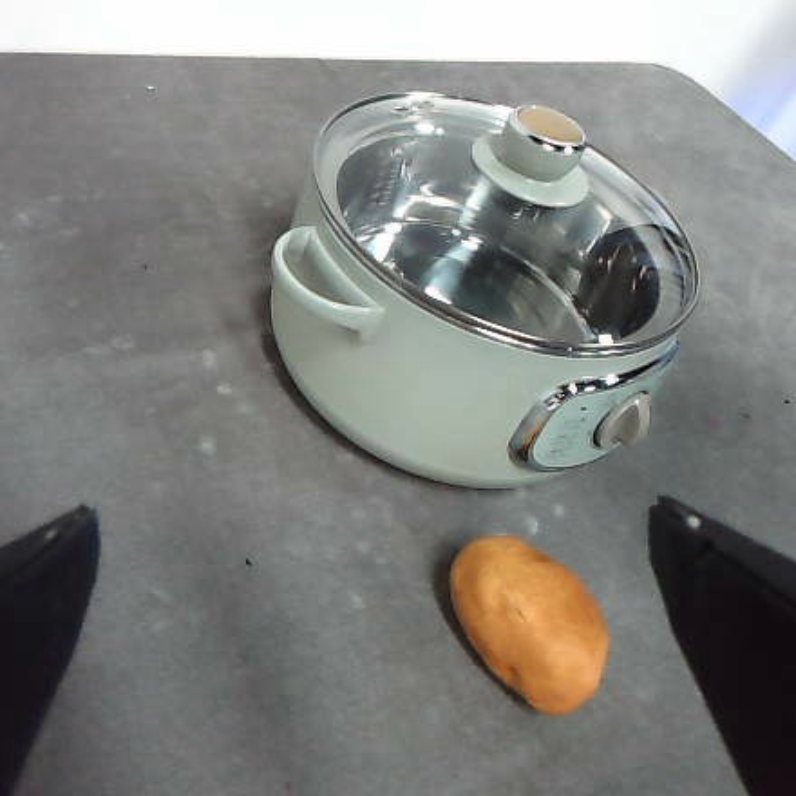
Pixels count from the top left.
Edge to edge, how wide is the potato?
[a] 32mm
[b] 65mm
Answer: [b]
Determine the physical width of the pot.
[a] 353mm
[b] 227mm
Answer: [b]
Give the depth of the pot relative to the camera.
[a] 205mm
[b] 940mm
[c] 438mm
[d] 95mm
Answer: [c]
